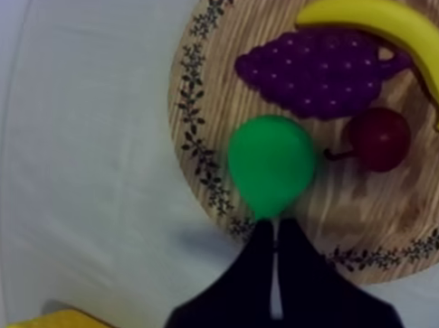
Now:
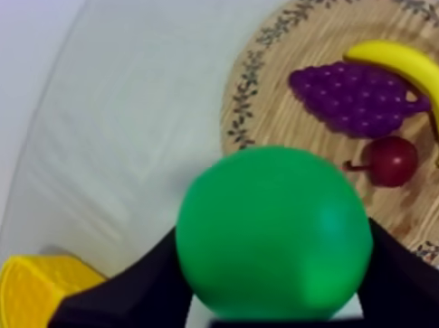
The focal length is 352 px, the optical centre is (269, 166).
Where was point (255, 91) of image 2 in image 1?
[201, 92]
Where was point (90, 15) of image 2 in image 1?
[23, 54]
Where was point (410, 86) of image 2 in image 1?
[382, 41]
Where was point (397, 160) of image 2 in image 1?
[384, 137]
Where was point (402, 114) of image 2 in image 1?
[378, 78]
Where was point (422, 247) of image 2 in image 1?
[437, 231]
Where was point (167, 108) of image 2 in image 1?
[115, 134]
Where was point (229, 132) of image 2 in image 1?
[183, 146]
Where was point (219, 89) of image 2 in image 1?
[163, 98]
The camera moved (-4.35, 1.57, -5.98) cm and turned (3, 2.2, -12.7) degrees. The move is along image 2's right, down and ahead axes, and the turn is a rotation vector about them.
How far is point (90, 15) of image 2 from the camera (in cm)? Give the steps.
In image 1: (23, 54)
Lens distortion: too large to triangulate
Depth by eye ≈ 40.2 cm
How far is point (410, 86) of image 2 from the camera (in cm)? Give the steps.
In image 1: (382, 41)
Lens distortion: too large to triangulate
Depth by eye ≈ 33.2 cm
